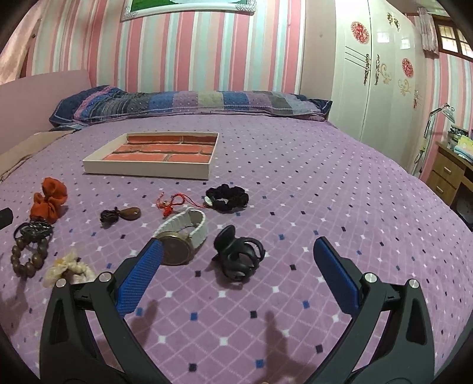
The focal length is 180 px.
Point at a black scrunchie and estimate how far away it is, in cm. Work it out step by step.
Location: (237, 198)
Opposite edges: (211, 201), (245, 192)
Apparent size = sqrt((245 - 211)^2 + (201 - 192)^2) = 35 px
Actual size ≈ 5.3 cm
Depth = focal length * actual size / apparent size = 180 * 5.3 / 35 = 27.3 cm
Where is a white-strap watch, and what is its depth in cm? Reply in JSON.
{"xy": [179, 245], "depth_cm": 17.6}
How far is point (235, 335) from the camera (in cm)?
11.8
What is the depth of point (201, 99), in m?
1.05
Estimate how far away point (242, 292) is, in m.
0.16
